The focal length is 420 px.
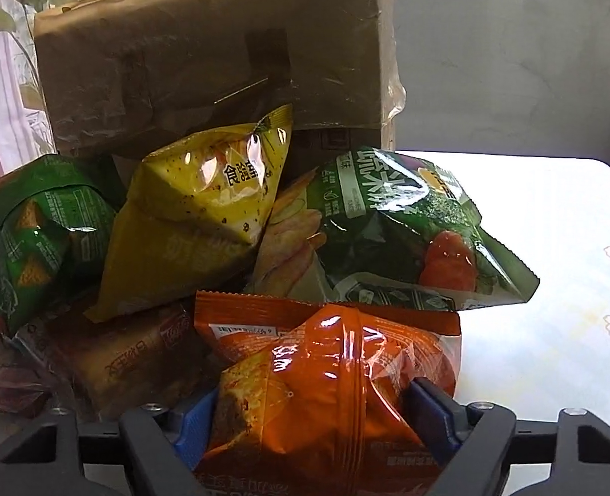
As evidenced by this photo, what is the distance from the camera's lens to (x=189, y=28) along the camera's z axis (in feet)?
0.83

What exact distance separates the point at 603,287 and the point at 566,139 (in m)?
1.59

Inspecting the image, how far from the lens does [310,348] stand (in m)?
0.13

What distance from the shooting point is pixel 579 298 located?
25.5 cm

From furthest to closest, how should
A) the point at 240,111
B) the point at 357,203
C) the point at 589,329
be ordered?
the point at 240,111, the point at 589,329, the point at 357,203

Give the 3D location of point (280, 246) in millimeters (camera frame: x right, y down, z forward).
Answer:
(-12, -1, 210)

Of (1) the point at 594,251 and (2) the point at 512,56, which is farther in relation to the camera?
(2) the point at 512,56

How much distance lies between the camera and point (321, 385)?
4.56 inches

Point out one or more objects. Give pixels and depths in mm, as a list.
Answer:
- tall cardboard box [216, 36]: 255 mm
- brown pastry packet [129, 355]: 195 mm
- orange snack bag [330, 379]: 117 mm
- yellow bag [199, 224]: 194 mm
- green chip bag [32, 241]: 201 mm
- green vegetable-print bag [410, 235]: 193 mm

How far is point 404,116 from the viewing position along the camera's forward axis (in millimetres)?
1544

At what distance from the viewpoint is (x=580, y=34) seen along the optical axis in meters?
1.27

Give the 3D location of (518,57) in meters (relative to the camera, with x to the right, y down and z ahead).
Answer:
(0.800, -0.742, 1.369)

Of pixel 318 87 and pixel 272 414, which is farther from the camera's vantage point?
pixel 318 87

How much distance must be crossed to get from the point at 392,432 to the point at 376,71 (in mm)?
216

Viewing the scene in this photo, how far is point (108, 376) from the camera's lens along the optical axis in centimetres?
18.5

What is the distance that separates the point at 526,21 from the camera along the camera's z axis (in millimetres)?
1290

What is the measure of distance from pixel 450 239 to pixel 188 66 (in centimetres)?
21.0

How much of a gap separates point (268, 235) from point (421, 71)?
57.36 inches
